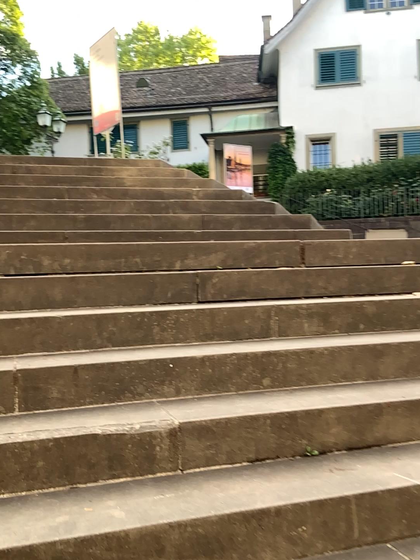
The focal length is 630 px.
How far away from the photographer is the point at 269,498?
1.59 metres

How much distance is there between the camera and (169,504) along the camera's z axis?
5.15 feet

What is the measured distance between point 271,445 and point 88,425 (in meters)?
0.57

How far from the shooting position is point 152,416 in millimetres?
1938

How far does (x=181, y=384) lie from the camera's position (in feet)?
7.34

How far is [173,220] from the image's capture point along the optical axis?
184 inches

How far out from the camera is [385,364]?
2.35 meters

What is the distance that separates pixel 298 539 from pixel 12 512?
72cm

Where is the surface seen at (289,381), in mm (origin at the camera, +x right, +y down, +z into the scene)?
(284, 363, 2242)

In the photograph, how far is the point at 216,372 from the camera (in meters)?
2.29

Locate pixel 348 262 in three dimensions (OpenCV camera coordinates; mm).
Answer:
(729, -95, 3316)

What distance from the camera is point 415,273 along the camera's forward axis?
3261 mm

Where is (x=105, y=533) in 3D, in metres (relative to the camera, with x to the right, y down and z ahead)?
(-0.24, 0.59, 1.46)

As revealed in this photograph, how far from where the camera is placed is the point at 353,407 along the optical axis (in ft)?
6.67
